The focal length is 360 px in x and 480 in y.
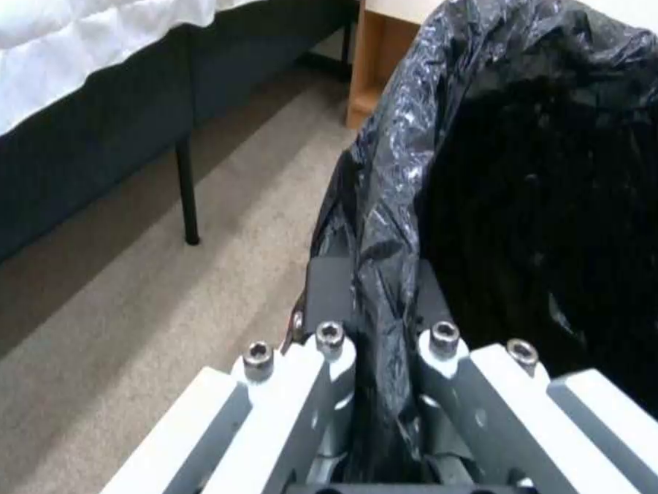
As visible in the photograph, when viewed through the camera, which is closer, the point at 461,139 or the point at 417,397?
the point at 417,397

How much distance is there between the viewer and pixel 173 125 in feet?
1.817

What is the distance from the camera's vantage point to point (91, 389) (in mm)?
499

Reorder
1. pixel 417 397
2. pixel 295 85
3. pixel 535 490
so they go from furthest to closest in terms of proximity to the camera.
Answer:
pixel 295 85 → pixel 417 397 → pixel 535 490

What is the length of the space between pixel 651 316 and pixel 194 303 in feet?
1.959

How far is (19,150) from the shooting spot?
0.349 meters

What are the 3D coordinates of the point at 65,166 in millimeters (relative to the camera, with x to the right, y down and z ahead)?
(-295, -68, 400)

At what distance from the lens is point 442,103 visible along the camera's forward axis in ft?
0.415

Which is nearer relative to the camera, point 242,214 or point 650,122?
point 650,122

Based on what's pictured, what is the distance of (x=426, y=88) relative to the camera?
12.0cm

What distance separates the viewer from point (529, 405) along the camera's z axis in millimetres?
67

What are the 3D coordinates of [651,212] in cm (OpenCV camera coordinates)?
(16.2, -1.3, 17.8)

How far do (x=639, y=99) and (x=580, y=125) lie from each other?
22 millimetres

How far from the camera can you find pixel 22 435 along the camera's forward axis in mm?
448

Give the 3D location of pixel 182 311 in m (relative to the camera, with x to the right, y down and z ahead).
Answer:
(-0.248, 0.082, 0.609)

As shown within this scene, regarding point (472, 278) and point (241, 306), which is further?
point (241, 306)

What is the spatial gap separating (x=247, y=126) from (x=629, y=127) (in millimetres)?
998

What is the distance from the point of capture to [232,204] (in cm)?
81.6

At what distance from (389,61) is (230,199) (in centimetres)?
79.6

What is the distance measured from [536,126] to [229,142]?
3.003 ft

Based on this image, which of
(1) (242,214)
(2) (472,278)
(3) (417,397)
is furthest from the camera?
(1) (242,214)

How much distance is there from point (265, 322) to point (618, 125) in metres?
0.539

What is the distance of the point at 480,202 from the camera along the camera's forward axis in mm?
195
